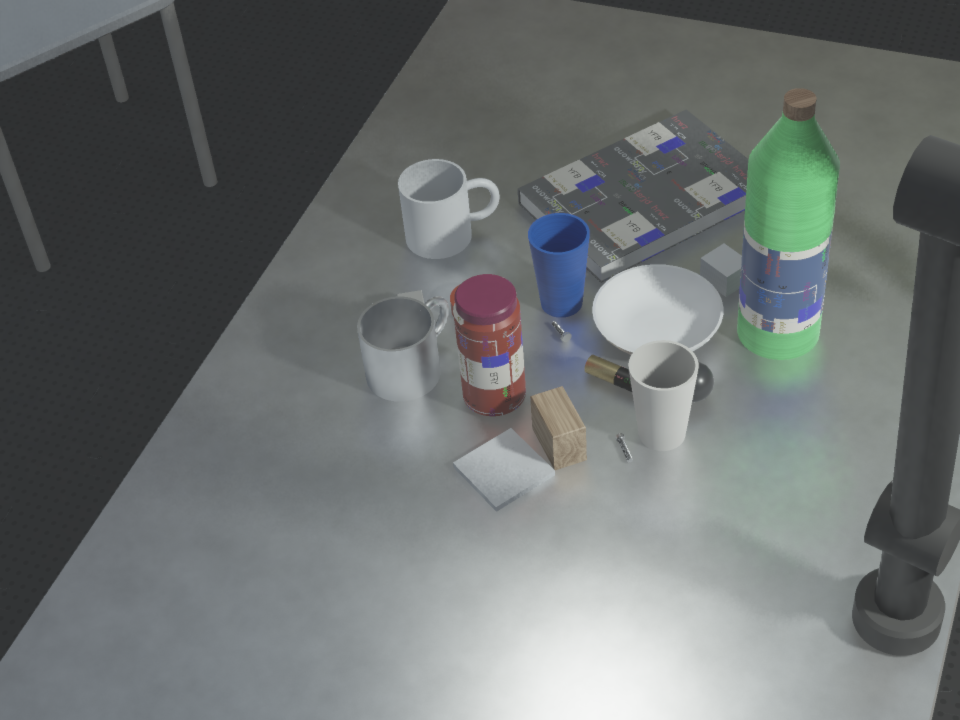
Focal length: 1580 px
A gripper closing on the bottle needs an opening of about 0.3 ft.
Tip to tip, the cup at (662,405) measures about 0.4 ft.
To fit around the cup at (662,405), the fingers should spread 0.2 ft.
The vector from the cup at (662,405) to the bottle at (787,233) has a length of 0.7 ft.
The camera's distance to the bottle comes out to 5.1 ft.
